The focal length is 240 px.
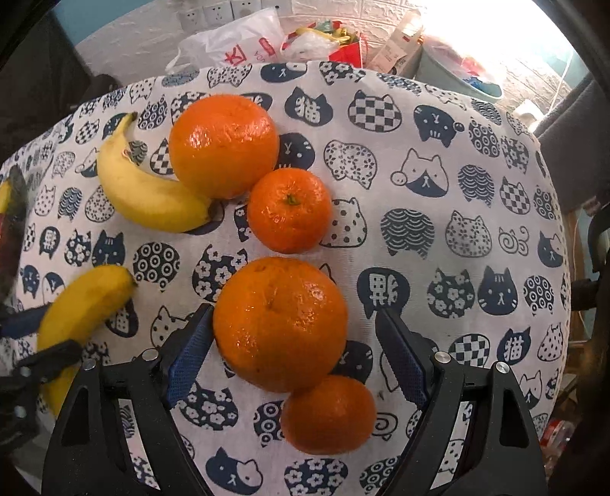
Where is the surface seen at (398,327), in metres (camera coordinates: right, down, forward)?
(0.044, 0.035, 0.090)

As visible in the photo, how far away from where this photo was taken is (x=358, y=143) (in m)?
0.156

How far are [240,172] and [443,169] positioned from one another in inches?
5.95

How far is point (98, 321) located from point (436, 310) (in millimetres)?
224

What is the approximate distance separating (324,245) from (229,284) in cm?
6.5

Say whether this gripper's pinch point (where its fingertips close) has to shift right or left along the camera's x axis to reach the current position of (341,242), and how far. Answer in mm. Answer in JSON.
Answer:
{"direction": "right", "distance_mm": 27}

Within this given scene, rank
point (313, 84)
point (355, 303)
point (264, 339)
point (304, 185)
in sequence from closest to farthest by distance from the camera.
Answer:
point (264, 339) < point (304, 185) < point (355, 303) < point (313, 84)

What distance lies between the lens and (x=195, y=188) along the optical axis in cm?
12.7

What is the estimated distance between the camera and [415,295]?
137 millimetres

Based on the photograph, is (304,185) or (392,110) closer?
(304,185)

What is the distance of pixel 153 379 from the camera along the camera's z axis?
6.2 cm

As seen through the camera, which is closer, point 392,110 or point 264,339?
point 264,339

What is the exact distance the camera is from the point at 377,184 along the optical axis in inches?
6.12

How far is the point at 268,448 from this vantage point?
0.107 meters

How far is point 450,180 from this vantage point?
0.151 metres

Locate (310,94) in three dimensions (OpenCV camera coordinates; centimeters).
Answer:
(1.2, -12.0, 15.7)

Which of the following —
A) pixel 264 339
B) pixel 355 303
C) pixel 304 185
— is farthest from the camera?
pixel 355 303

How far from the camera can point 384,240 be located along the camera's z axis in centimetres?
14.7

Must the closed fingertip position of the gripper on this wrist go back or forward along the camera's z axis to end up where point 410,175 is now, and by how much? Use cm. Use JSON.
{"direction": "forward", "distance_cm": 2.5}

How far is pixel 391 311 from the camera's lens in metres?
0.103

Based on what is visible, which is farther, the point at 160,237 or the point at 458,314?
the point at 160,237

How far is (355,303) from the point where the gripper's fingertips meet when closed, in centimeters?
3.6

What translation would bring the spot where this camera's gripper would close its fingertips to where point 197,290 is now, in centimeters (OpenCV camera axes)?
(-6.5, -0.8, 1.4)

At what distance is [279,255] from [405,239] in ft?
0.279

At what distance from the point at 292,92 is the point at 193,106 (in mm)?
83

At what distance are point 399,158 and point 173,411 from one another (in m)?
0.243

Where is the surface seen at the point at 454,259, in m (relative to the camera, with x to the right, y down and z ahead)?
(0.114, 0.009, 0.139)
